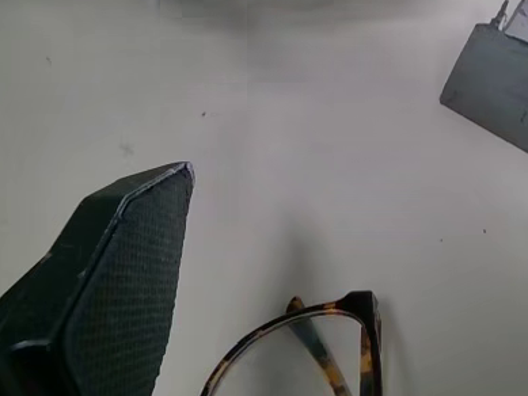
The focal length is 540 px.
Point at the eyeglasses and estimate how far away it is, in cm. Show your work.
Position in the image: (300, 392)
Edges: (206, 381), (382, 381)
Size in the image = 382 - 206 = 176 px
Physical size ≈ 4.5 cm
Distance = focal length * physical size / size in the image = 540 * 4.5 / 176 = 13.8 cm
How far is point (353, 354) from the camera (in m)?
0.143
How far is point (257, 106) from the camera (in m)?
0.199
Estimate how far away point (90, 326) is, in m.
0.061
